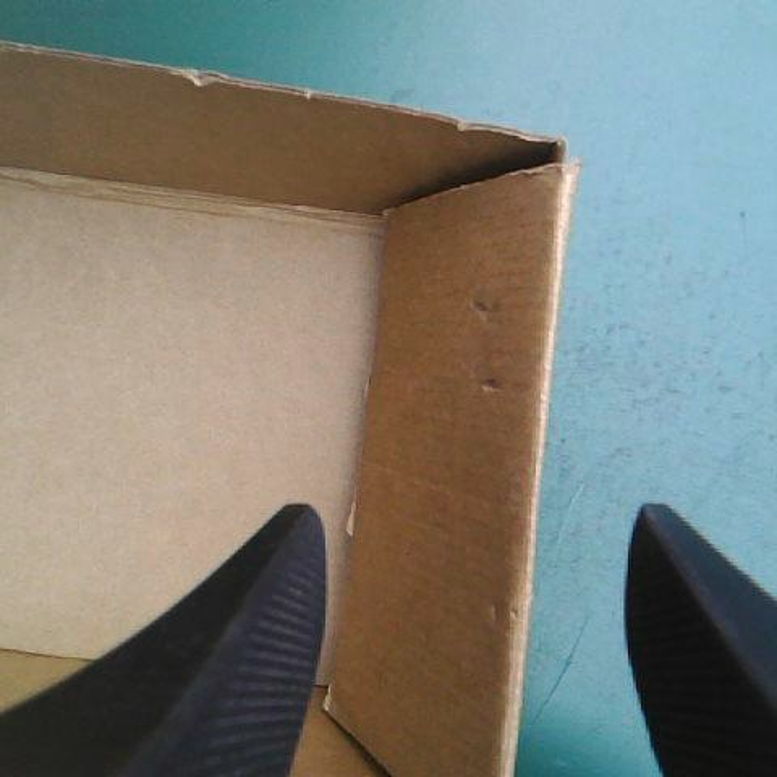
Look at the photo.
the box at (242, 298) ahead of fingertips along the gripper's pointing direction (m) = 0.173
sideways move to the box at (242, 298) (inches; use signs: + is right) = -3.2
